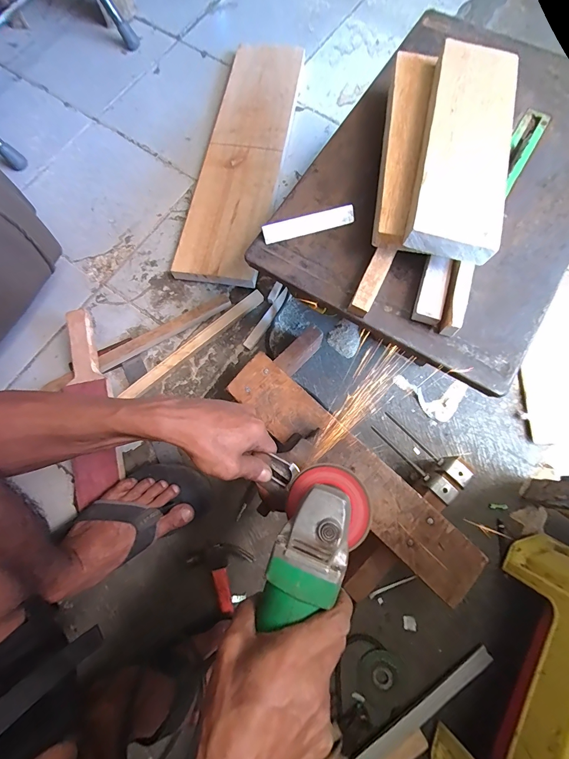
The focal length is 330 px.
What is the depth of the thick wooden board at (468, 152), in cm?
35.7
